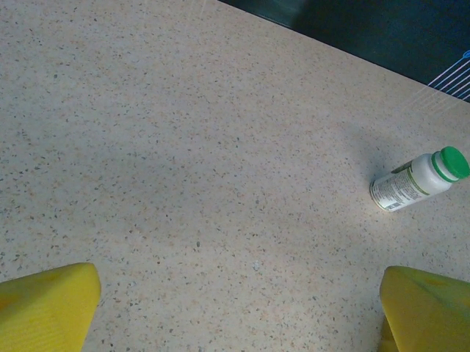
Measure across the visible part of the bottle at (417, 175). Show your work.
Physical size ≈ 4.7 cm
Opposite edges: (411, 161), (427, 197)
Size in pixels = √((427 − 411)² + (197 − 161)²) = 39 px
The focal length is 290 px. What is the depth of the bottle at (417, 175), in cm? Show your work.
Depth = focal length × physical size / size in pixels = 290 × 4.7 / 39 = 34.9 cm
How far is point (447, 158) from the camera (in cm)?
31.6
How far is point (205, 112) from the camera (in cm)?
35.5
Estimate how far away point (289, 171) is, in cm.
36.5
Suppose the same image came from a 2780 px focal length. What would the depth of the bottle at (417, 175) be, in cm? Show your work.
Depth = focal length × physical size / size in pixels = 2780 × 4.7 / 39 = 335.0 cm
